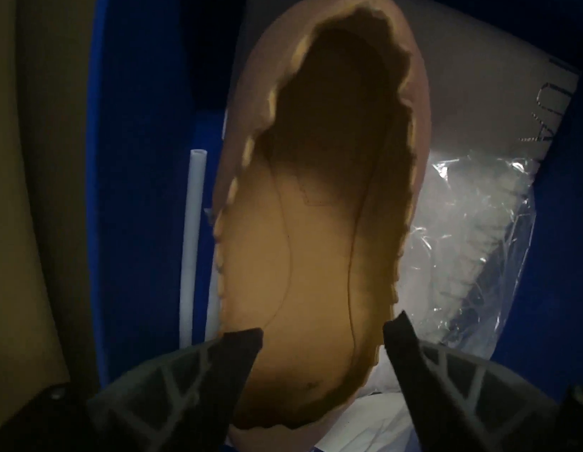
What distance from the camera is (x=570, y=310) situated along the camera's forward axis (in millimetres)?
123

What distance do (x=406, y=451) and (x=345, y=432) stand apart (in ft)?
0.15

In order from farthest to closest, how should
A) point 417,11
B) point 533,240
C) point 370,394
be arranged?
1. point 370,394
2. point 533,240
3. point 417,11

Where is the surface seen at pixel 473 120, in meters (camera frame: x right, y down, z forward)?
(0.077, -0.045, 0.138)

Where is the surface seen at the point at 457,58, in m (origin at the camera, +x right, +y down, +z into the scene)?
(0.065, -0.068, 0.129)

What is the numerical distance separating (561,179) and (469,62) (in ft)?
0.22

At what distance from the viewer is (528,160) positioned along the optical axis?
0.468 feet

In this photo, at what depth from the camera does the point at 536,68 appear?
128 millimetres

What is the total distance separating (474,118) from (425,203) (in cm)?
4.2

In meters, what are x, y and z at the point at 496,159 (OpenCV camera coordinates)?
(0.091, -0.030, 0.143)

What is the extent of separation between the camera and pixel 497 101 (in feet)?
0.44

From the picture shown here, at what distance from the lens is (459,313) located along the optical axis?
170 mm

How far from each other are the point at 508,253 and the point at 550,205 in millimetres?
29

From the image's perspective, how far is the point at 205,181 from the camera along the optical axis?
14.6cm

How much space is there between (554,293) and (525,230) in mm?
33

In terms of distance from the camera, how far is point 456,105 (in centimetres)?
13.6

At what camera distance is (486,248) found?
0.512 feet

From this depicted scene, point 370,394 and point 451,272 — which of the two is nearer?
point 451,272

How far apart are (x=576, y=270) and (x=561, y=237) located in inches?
0.65

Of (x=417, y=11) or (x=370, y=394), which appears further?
(x=370, y=394)

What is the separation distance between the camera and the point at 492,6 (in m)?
0.12

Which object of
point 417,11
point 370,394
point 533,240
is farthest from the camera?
point 370,394
